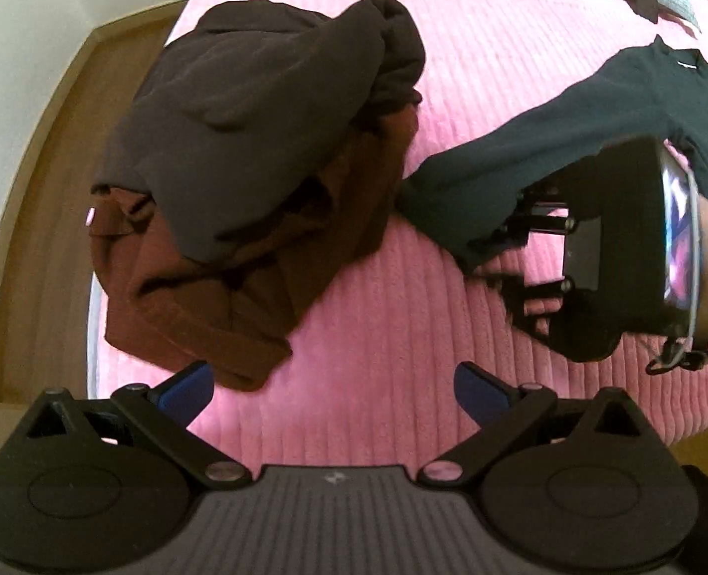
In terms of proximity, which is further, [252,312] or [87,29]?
[87,29]

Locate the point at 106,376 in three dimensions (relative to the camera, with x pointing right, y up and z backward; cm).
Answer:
(-22.7, -8.2, -28.3)

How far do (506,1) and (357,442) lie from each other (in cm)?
66.1

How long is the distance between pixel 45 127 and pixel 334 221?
1.598m

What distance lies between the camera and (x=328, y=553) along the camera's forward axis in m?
0.045

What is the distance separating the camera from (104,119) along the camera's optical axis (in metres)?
1.077

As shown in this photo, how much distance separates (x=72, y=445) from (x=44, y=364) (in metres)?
1.213

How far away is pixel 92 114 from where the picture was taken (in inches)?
42.86

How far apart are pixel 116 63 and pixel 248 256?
1622 millimetres

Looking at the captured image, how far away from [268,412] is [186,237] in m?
0.148

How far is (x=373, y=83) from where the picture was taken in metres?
0.261

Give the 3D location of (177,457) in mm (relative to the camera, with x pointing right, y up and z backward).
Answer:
(-37, -36, -66)

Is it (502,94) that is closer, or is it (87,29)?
(502,94)

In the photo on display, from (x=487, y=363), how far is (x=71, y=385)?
110.9 cm

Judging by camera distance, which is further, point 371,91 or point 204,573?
point 371,91

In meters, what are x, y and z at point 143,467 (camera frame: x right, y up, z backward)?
(-0.041, -0.035, -0.058)

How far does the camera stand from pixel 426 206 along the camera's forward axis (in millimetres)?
307

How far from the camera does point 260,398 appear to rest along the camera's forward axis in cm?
28.2

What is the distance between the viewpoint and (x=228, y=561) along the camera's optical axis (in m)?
0.041

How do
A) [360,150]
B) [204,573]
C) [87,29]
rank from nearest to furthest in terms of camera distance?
1. [204,573]
2. [360,150]
3. [87,29]

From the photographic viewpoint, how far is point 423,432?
271 mm

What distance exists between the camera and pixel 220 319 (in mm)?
259

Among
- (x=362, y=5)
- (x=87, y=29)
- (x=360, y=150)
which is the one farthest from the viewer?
(x=87, y=29)
